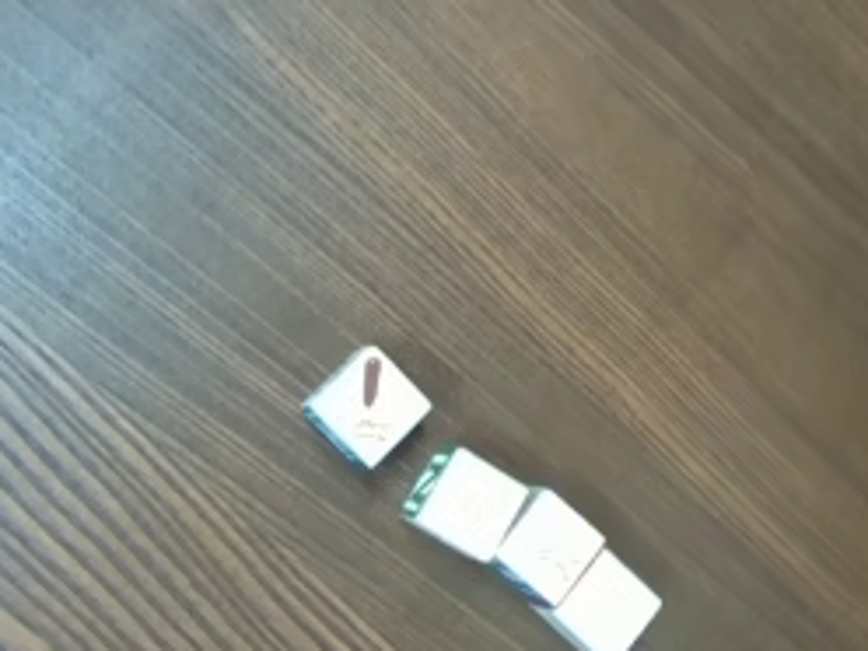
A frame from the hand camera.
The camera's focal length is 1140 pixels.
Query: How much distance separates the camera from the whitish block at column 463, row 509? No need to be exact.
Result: 0.39 metres
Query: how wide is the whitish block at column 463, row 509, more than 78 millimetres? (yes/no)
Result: No
